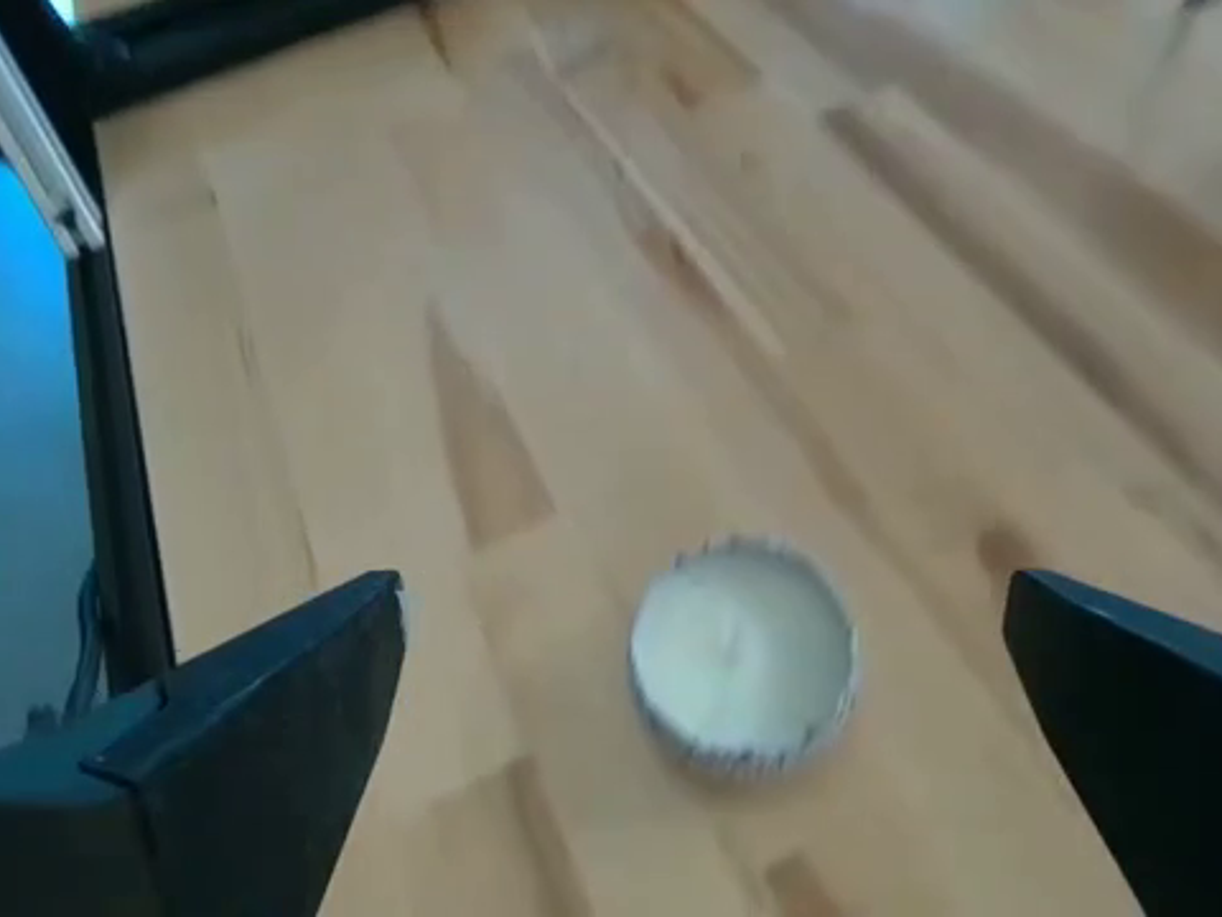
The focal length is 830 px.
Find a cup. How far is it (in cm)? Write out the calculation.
Pixel: (744, 653)
Endpoints: (743, 538), (743, 767)
Apparent size = 767 − 538 = 229 px
True size ≈ 6.4 cm
Distance = focal length × true size ÷ apparent size = 830 × 6.4 ÷ 229 = 23.2 cm
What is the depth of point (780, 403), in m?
0.297
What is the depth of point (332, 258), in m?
0.368
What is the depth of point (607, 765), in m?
0.236
